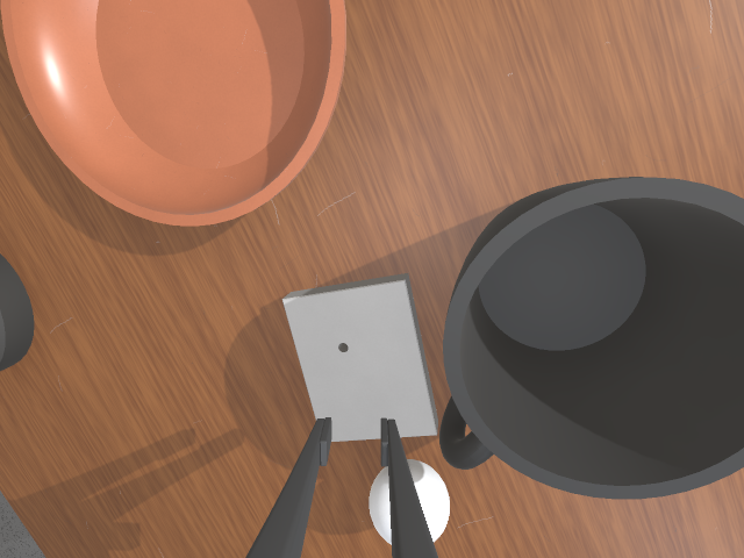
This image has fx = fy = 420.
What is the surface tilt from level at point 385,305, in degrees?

0°

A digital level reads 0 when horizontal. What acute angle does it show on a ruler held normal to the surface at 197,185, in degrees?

53°

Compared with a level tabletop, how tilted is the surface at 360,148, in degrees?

0°

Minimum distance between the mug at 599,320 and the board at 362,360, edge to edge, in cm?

1.6 cm

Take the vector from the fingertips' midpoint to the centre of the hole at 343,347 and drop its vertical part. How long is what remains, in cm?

1.9 cm

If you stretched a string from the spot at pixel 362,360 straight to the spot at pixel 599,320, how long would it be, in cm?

10.7 cm

